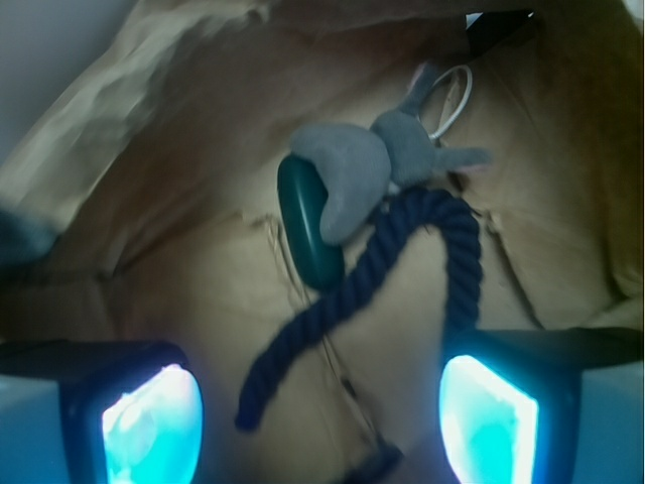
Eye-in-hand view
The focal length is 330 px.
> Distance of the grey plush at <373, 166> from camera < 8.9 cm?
no
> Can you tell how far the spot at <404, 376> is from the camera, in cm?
about 17.2 cm
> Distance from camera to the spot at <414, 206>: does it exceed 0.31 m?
no
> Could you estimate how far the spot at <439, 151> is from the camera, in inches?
about 5.7 in
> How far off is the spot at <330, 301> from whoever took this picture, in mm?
about 157 mm
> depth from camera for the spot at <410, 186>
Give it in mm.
about 153 mm
